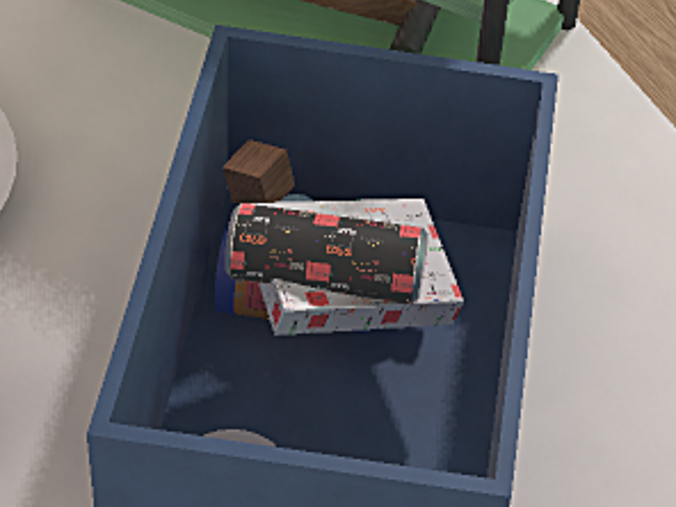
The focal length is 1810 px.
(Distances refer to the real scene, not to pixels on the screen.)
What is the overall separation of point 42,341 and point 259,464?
32.2 centimetres

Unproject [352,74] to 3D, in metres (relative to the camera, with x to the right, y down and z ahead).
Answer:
(0.011, -0.135, 1.359)

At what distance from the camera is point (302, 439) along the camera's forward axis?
1.317 meters

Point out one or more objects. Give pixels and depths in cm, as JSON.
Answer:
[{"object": "block", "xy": [259, 174], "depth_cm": 129.9}]

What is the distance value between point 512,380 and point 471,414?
0.630 ft

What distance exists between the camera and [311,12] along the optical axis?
160.3 cm

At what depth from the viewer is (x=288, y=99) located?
1.389 meters

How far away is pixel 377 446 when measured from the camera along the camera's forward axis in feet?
4.316

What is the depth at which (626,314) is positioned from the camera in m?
1.410

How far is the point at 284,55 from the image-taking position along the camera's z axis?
4.450ft

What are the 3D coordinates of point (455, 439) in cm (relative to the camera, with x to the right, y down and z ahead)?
(8.6, 13.6, 132.2)

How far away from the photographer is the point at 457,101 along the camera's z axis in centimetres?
136.2

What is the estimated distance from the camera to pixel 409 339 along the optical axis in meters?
1.382
